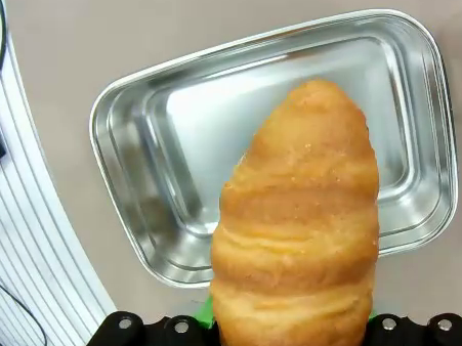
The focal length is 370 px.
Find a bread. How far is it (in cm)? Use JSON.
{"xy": [294, 247], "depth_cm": 9.6}
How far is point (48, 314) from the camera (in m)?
0.499
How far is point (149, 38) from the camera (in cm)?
21.6
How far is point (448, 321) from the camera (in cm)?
10.0
